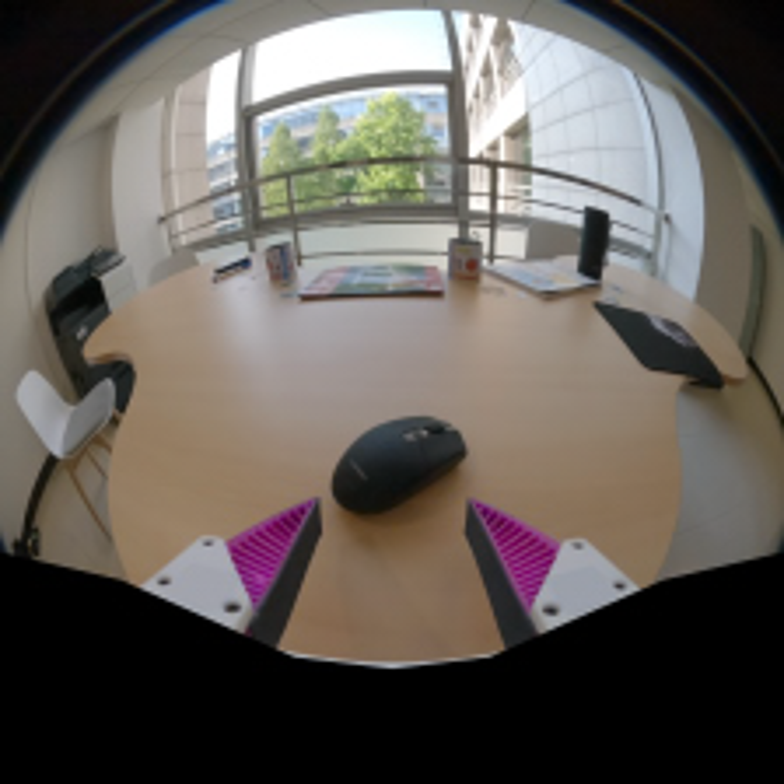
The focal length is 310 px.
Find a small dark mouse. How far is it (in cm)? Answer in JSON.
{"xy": [393, 460], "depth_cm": 20.7}
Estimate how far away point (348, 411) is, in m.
0.301
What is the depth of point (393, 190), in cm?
162.1
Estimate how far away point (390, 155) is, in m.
1.451
